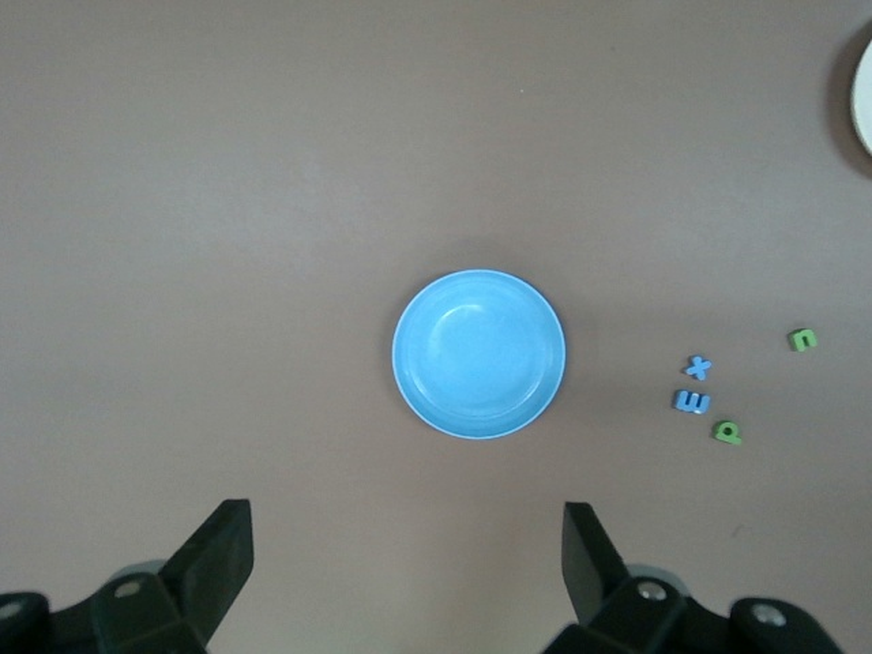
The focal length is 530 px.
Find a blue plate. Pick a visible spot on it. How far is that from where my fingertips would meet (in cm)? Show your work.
Where the fingertips would meet: at (407, 532), depth ≈ 16.4 cm
Blue plate: at (480, 354), depth ≈ 63.1 cm
Forward = object depth - fingertip depth = 63.1 - 16.4 = 46.7 cm
Right of the fingertips ≈ 5.8 cm
Down from the fingertips ≈ -3.6 cm
Distance = √(forward² + right² + down²) = √(46.7² + 5.8² + (-3.6)²) = 47.2 cm
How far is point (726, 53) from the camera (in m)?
0.591
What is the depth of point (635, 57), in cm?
59.2
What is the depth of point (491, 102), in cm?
60.0
